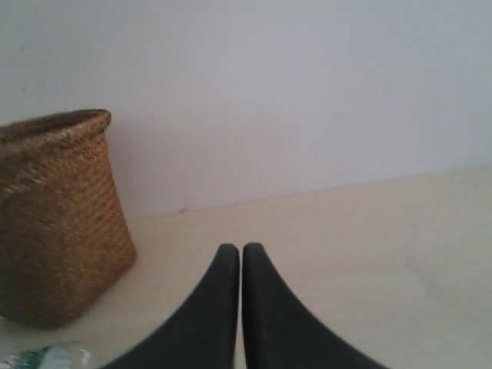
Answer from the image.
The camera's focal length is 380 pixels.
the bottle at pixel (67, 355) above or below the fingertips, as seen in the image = below
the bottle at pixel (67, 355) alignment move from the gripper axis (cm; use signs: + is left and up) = (20.4, -29.1)
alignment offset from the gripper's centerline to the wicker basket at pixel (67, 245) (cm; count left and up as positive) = (21.9, -18.8)
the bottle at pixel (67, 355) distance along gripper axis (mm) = 245
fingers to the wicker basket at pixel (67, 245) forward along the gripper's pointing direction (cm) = 32.0
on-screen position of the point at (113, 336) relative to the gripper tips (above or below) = below
